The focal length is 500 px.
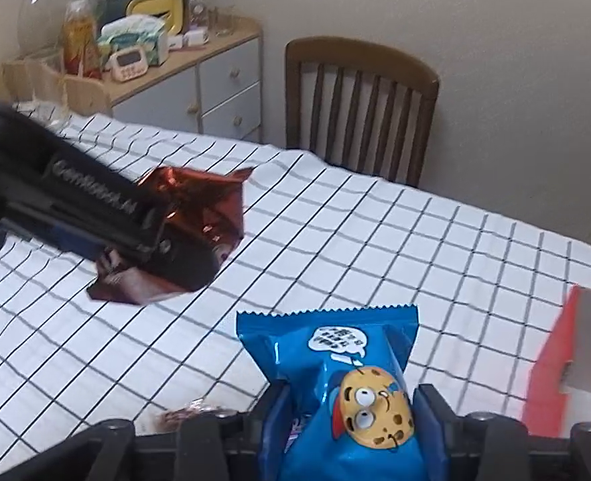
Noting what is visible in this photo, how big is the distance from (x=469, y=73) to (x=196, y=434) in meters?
1.22

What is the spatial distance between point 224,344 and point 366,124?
957mm

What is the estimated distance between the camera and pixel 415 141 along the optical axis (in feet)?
3.80

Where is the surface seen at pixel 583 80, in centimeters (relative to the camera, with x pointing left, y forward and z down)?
(-67.4, 100.6, -39.9)

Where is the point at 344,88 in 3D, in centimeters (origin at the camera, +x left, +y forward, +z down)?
(-12.4, 129.1, -40.6)

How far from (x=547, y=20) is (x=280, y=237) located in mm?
885

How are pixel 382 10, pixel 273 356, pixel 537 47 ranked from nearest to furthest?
pixel 273 356 < pixel 537 47 < pixel 382 10

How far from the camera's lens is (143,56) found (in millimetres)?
962

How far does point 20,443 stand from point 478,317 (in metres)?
0.44

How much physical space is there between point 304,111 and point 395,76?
1.057 ft

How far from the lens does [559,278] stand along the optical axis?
508mm

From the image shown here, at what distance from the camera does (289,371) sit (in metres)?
0.14

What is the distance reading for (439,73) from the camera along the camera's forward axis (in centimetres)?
116.9

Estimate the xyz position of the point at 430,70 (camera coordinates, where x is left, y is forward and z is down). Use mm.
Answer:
(-299, 1067, -394)

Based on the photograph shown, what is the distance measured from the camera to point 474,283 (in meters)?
0.50

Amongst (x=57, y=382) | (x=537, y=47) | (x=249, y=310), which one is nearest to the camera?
(x=57, y=382)

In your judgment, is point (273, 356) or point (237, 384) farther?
point (237, 384)

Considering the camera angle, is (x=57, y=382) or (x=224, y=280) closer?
(x=57, y=382)

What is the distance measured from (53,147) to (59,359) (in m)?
0.35

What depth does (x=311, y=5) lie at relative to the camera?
1210mm

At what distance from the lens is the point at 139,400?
38.6cm

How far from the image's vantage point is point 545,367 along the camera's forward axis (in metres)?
0.34

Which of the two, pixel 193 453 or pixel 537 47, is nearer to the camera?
pixel 193 453
